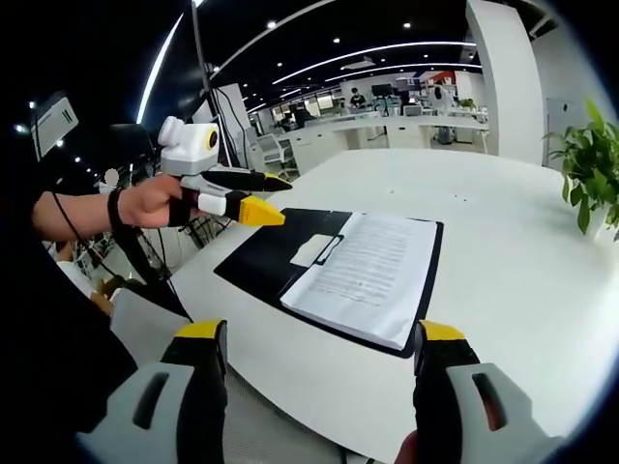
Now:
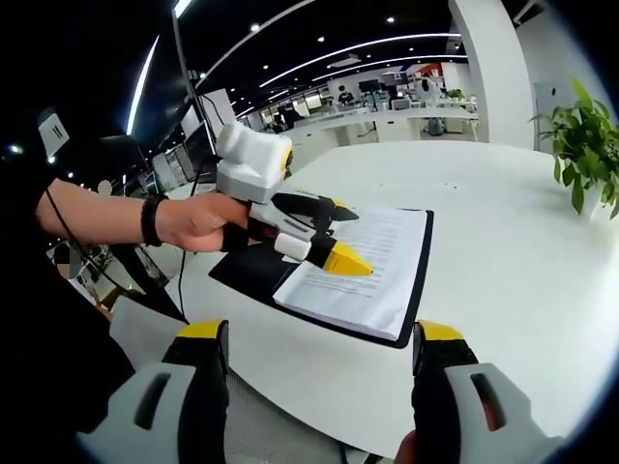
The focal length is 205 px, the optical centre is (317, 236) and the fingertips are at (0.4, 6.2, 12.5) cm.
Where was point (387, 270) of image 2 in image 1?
[396, 280]
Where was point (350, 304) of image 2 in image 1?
[358, 311]
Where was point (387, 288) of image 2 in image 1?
[396, 298]
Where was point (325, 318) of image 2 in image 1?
[332, 324]
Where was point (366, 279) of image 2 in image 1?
[374, 288]
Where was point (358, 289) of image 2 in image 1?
[367, 297]
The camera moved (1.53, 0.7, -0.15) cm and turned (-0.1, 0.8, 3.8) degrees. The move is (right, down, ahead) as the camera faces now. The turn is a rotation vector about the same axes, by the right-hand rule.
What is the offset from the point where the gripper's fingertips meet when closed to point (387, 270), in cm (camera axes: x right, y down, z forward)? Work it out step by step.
Match in image 1: (396, 280)
Lens distortion: small
Corrected for the turn = (396, 280) rotated by (0.1, -0.8, -3.8) degrees = (395, 274)
Parallax in x = 395 - 387 = 8 px, too small to triangulate
Depth by eye ≈ 31.6 cm
Right of the camera ≈ 11.4 cm
Down from the camera ≈ 5.5 cm
Offset = (right, down, depth) - fingertips = (11.4, 5.5, 31.6) - (0.4, 6.2, 12.5) = (11.0, -0.7, 19.1) cm
Would closing now pinch that exact spot? no
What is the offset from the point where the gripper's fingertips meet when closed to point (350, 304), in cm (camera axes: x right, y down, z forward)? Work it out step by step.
Match in image 1: (358, 311)
Lens distortion: too large to triangulate
Depth by eye ≈ 28.3 cm
Right of the camera ≈ 4.8 cm
Down from the camera ≈ 9.8 cm
Offset = (right, down, depth) - fingertips = (4.8, 9.8, 28.3) - (0.4, 6.2, 12.5) = (4.4, 3.6, 15.8) cm
Would closing now pinch that exact spot? no
